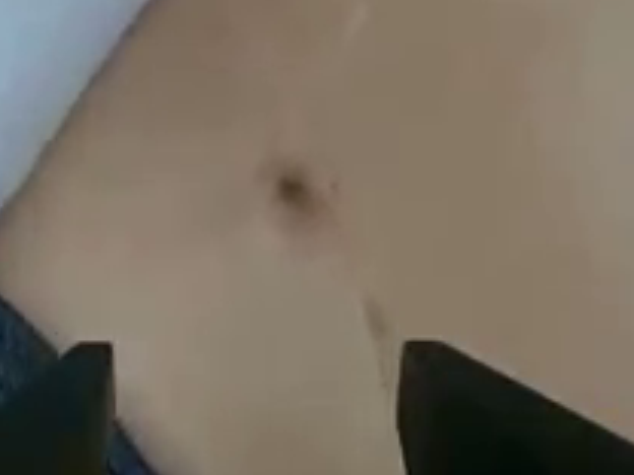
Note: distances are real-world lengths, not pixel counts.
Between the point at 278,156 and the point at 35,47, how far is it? 4.7cm
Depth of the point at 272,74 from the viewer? 16.5cm
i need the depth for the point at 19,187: 16.6cm
